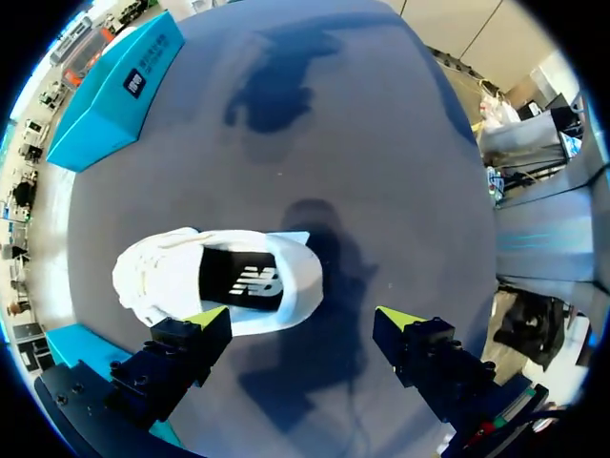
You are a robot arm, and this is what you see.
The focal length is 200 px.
Calculate the distance from pixel (203, 386) to the white shoe @ (219, 281). Give it in inches. Just the number. -> 8.1
Find the distance between the white shoe @ (219, 281) and the camera. Give it in inches. Just the number. -> 7.5
Give an estimate of the distance between pixel (169, 107) and pixel (315, 198). Give it in inches. Just the number. -> 13.1
